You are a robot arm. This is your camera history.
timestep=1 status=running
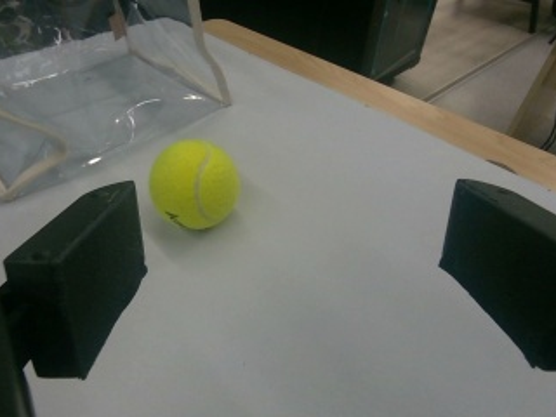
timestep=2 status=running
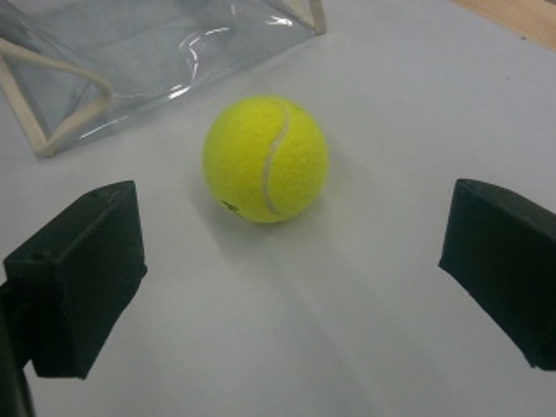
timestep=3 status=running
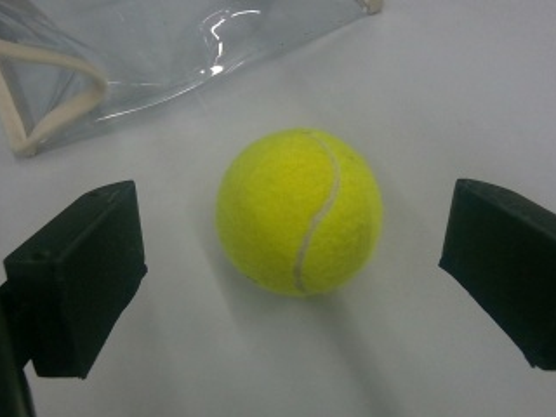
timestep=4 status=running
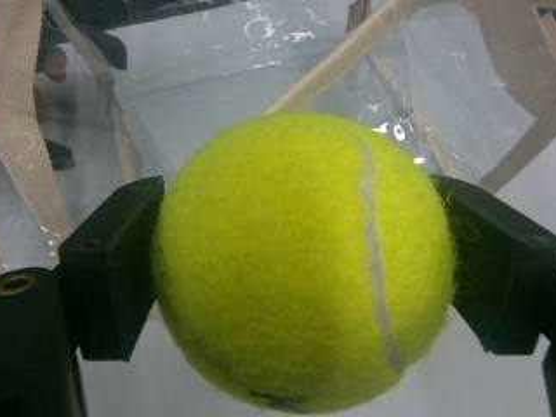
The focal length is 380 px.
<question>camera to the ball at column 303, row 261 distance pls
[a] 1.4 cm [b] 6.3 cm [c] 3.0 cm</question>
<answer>b</answer>
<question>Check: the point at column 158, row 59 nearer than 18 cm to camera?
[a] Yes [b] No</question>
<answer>b</answer>
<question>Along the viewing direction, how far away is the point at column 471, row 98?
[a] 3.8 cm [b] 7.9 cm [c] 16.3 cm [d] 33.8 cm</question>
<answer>d</answer>
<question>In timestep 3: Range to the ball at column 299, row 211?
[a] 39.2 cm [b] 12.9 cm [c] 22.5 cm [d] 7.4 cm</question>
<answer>b</answer>
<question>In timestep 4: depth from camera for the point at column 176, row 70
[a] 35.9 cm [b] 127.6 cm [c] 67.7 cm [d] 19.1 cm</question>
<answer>a</answer>
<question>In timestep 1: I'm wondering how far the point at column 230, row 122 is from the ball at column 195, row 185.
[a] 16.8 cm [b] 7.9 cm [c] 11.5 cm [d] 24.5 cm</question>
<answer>a</answer>
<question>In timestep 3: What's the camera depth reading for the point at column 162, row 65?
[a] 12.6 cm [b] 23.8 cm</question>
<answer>b</answer>
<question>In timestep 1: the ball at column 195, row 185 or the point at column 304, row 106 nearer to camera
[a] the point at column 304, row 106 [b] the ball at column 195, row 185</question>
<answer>b</answer>
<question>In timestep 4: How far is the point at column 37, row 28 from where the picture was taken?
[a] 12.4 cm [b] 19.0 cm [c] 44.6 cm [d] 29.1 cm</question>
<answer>b</answer>
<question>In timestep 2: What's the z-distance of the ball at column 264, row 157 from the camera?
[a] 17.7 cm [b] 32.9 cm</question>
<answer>a</answer>
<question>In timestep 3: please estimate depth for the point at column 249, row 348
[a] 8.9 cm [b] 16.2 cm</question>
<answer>b</answer>
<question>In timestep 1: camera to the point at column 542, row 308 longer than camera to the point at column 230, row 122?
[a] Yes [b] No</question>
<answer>b</answer>
